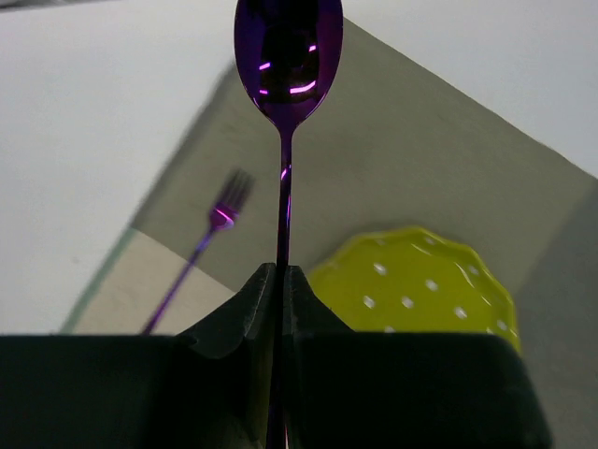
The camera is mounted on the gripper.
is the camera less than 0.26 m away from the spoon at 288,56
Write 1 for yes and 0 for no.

1

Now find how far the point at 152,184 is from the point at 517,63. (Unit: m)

Looks like 0.353 m.

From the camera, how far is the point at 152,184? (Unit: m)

About 0.337 m from the camera.

